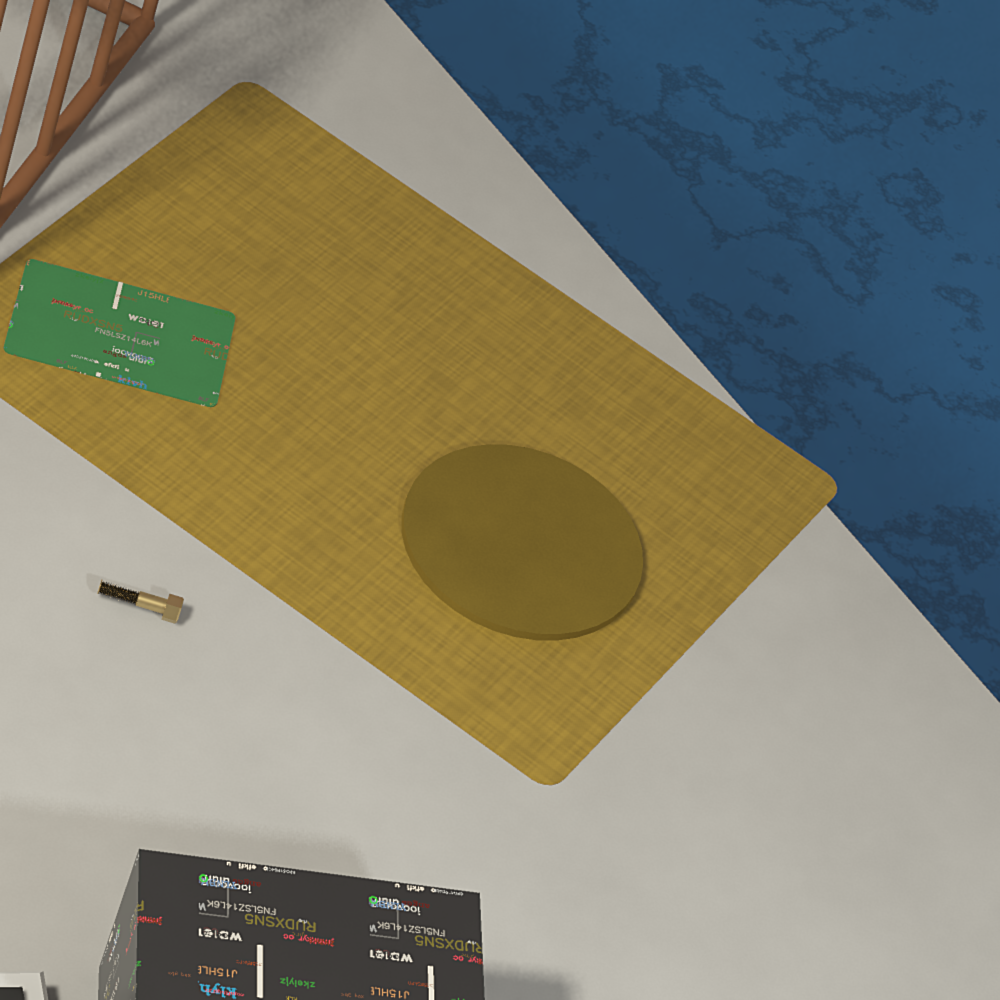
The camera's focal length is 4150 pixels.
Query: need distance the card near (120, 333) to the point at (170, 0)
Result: 0.20 metres
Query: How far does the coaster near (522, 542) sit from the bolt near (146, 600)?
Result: 0.16 metres
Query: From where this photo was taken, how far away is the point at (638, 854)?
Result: 1.53 metres
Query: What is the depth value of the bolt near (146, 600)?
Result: 1.54 metres
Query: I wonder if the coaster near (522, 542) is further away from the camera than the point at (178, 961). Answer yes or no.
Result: yes
